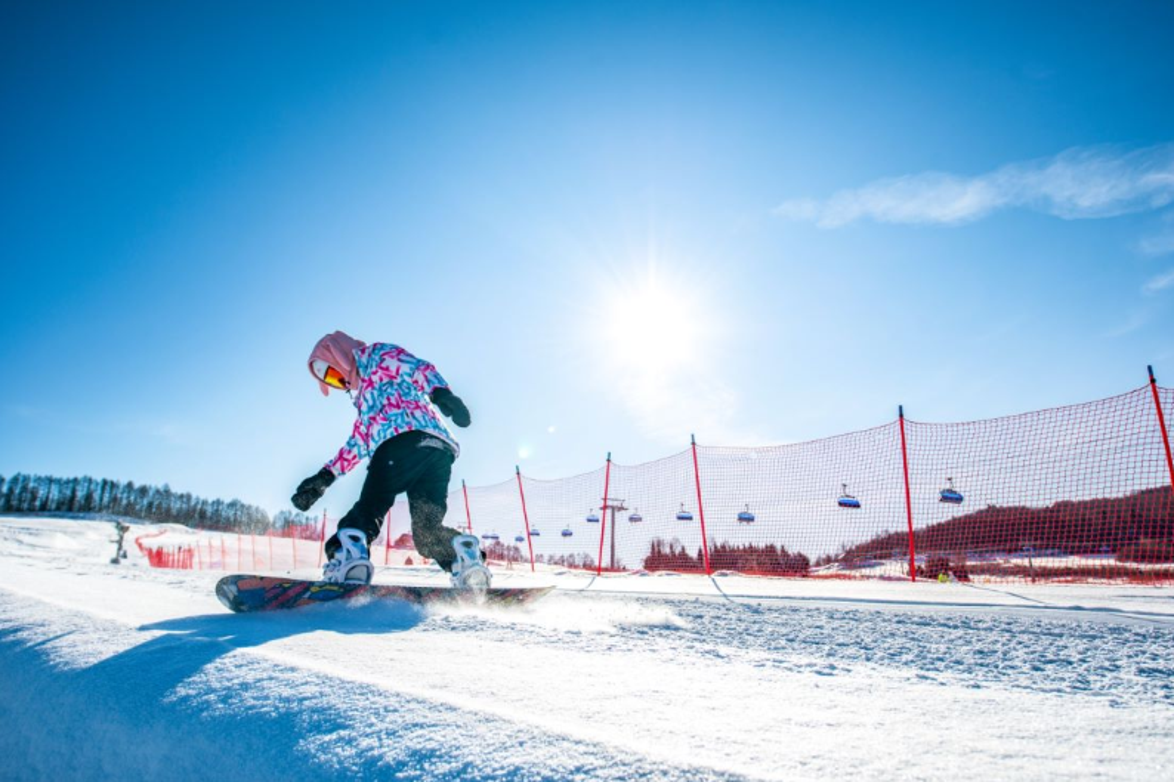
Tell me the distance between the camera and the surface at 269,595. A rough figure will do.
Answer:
Estimated at 2.3 m.
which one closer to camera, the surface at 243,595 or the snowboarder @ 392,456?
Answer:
The closer one is the surface at 243,595.
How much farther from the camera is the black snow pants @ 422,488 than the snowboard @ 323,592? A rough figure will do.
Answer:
Depth difference is 0.7 m.
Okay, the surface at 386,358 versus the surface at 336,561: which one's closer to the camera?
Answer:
The surface at 336,561, by the look of it.
